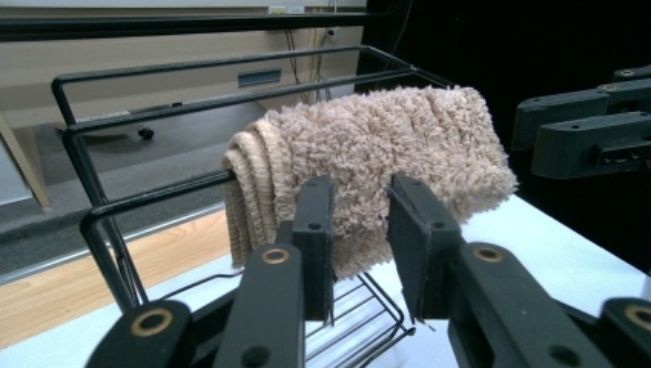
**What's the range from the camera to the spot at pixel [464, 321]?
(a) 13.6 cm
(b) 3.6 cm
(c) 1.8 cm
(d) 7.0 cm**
d

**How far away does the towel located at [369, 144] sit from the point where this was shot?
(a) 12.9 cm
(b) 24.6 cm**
a

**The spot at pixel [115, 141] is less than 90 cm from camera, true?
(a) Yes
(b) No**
b

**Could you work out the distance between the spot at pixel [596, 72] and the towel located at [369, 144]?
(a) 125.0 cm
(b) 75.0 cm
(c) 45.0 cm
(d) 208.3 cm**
a

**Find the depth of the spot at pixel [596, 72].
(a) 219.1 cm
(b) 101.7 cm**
b

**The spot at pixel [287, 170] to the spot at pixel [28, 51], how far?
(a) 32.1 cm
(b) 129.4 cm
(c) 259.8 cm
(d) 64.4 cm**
b

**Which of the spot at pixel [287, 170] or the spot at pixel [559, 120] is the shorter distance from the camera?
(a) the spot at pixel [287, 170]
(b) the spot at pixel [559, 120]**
a

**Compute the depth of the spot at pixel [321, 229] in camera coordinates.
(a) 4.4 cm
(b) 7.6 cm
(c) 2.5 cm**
b

